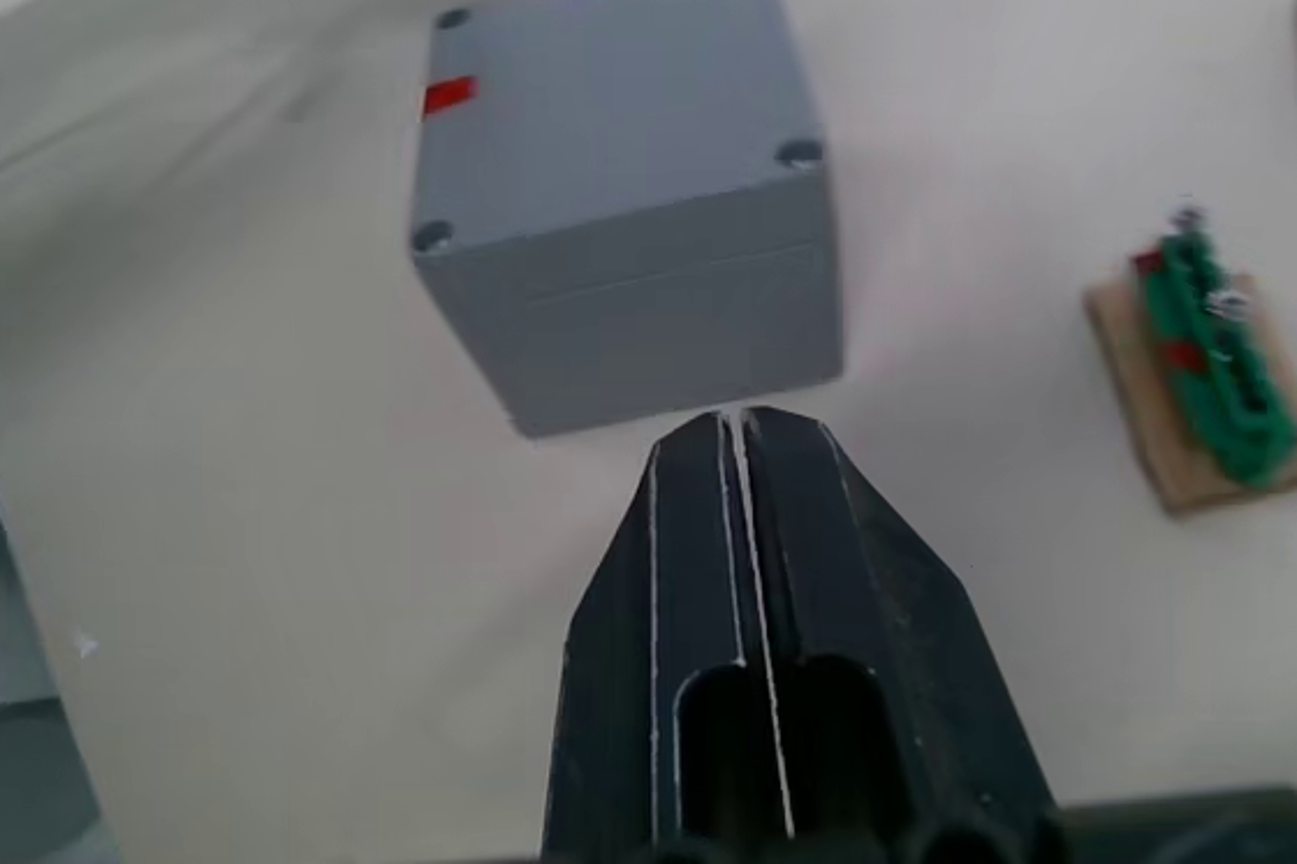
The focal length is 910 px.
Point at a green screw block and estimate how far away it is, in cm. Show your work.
Location: (1226, 394)
Endpoints: (1160, 240), (1267, 483)
Apparent span = √((1267 − 1160)² + (483 − 240)²) = 266 px
Physical span ≈ 4.6 cm
Depth = focal length × physical span / apparent span = 910 × 4.6 / 266 = 15.7 cm
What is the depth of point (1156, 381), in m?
0.163
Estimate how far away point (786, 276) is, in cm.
15.4
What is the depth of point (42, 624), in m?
0.177
